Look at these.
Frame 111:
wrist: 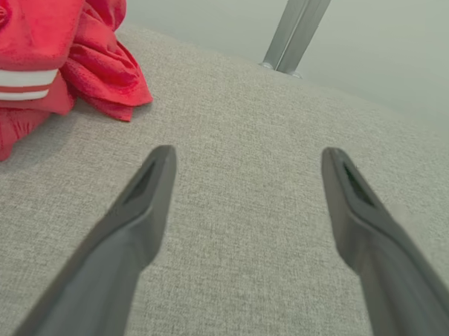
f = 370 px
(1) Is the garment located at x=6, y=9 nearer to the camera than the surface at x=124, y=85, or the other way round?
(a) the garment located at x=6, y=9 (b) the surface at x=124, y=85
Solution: (a)
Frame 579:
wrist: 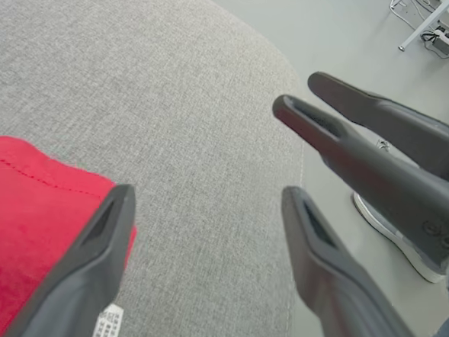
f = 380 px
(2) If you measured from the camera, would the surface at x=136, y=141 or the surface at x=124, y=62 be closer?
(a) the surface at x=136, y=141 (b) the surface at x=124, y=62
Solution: (a)
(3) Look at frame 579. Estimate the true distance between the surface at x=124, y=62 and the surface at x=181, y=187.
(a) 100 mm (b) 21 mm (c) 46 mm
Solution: (a)
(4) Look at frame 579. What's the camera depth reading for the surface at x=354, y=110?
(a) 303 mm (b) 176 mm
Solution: (b)
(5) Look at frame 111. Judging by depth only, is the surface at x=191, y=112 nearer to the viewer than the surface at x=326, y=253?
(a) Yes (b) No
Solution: (b)
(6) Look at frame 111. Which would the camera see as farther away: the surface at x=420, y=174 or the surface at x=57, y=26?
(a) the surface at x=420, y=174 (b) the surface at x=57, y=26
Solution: (a)
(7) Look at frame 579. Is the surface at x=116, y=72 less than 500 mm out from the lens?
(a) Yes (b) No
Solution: (a)
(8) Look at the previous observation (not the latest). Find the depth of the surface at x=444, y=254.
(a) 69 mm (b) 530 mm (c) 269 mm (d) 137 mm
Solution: (c)
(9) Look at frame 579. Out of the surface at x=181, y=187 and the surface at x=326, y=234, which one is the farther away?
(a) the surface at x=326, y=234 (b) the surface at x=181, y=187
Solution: (b)
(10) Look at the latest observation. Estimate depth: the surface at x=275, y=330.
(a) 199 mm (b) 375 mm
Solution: (a)
